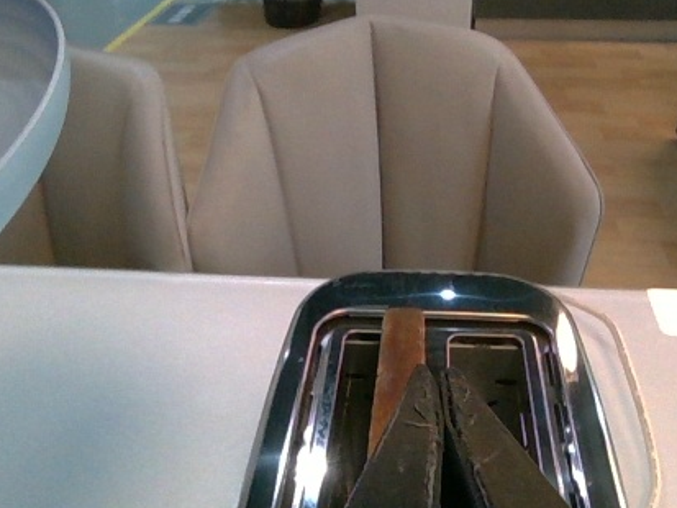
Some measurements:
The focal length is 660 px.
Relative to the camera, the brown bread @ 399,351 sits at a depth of 281 millimetres.
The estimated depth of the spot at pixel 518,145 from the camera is 794 millimetres.
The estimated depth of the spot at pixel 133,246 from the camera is 768 millimetres.
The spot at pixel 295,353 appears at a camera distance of 330 millimetres.
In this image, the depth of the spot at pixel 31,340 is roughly 638 millimetres.
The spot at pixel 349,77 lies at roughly 804 millimetres from the camera.
